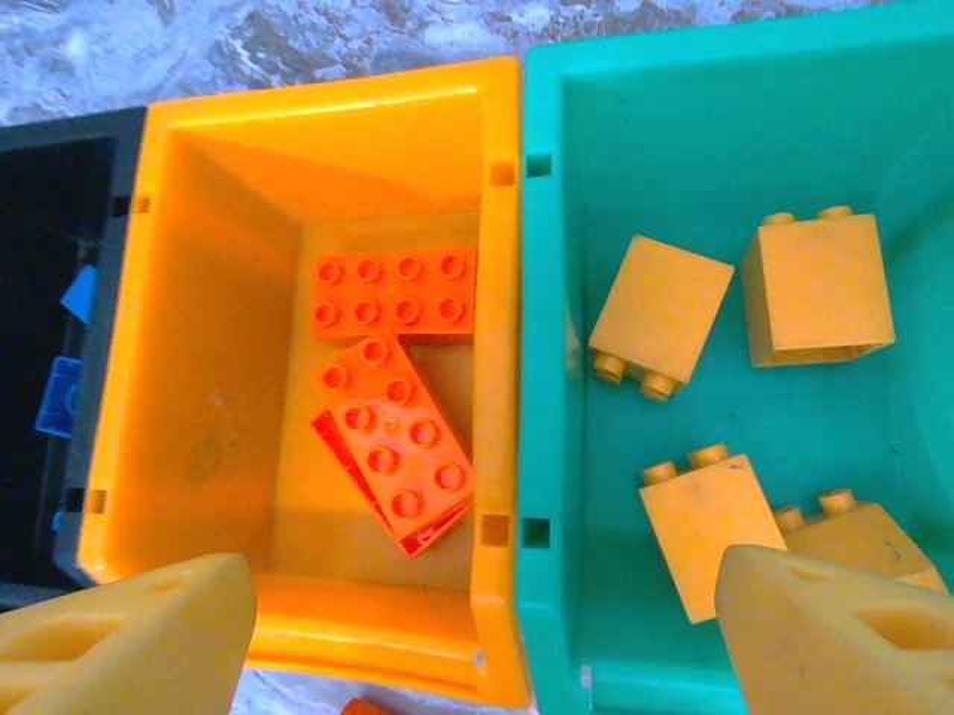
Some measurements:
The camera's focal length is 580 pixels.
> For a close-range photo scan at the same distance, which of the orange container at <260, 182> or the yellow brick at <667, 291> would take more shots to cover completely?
the orange container
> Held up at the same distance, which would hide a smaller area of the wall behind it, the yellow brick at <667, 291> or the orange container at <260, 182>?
the yellow brick
